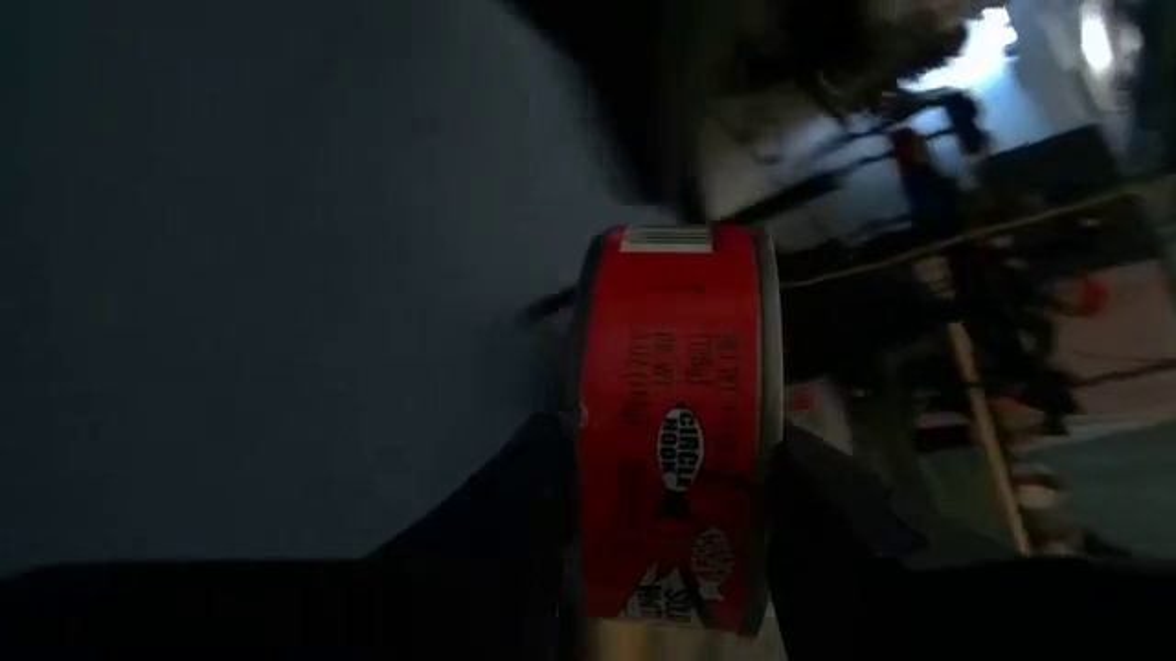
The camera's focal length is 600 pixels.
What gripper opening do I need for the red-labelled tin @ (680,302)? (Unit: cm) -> 3 centimeters
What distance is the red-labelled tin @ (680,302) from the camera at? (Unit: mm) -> 95 millimeters
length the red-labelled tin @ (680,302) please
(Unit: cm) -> 7 centimeters
